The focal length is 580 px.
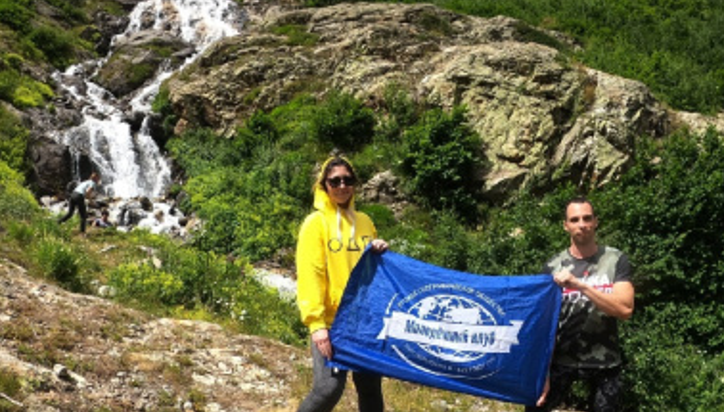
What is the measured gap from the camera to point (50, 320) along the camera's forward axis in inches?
279

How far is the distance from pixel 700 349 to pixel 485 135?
30.4 feet

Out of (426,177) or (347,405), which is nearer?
(347,405)

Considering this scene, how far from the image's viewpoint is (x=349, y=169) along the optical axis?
182 inches

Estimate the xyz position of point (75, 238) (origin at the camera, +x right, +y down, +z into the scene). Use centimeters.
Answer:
(-658, 81, 1418)

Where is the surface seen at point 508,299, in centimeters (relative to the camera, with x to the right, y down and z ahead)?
(118, 76, 452)

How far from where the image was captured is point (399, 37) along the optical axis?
964 inches

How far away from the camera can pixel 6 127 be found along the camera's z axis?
21.9 meters

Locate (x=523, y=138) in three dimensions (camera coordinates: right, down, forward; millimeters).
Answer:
(5216, -2117, 18382)

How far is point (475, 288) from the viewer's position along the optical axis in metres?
4.62

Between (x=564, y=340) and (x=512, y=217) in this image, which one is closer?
(x=564, y=340)

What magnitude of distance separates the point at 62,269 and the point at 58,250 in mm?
334

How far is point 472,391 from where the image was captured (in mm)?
4574

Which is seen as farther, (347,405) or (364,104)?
(364,104)

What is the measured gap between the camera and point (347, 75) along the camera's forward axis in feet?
76.5

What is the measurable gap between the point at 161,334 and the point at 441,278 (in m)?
4.58

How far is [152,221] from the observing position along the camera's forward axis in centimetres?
1974

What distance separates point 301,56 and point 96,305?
18511 millimetres

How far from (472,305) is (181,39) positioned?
34.0 meters

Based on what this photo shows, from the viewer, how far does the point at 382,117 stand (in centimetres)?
2120

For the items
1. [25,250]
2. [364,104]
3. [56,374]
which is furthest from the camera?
[364,104]

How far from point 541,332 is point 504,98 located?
1613cm

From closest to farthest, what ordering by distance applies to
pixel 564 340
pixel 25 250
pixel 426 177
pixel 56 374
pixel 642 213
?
pixel 564 340
pixel 56 374
pixel 25 250
pixel 642 213
pixel 426 177
